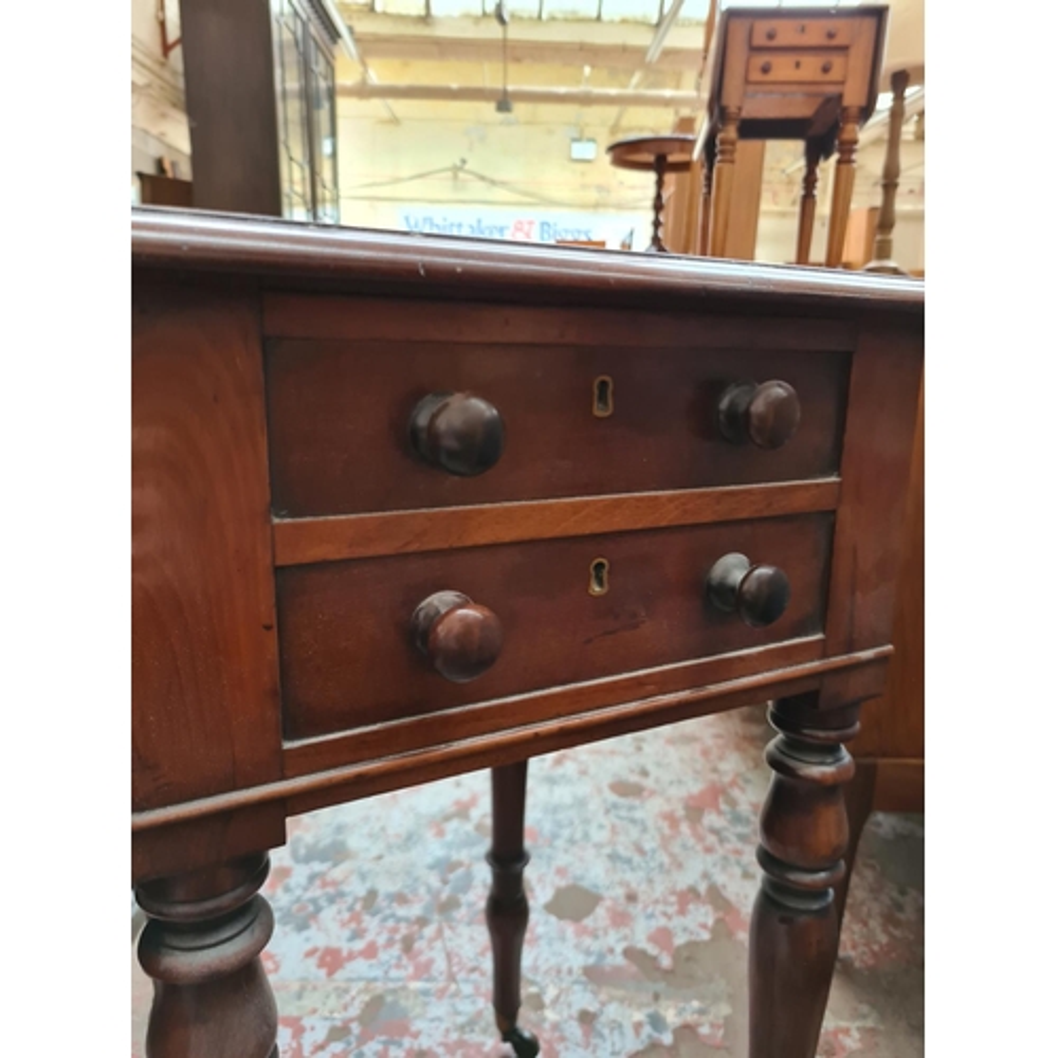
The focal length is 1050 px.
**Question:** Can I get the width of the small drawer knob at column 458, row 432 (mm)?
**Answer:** About 42 mm

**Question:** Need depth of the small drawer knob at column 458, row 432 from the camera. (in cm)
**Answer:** About 54.9 cm

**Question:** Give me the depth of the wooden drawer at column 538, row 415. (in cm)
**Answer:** About 58.8 cm

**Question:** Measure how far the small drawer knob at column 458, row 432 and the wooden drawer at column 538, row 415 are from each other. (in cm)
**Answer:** About 5.9 cm

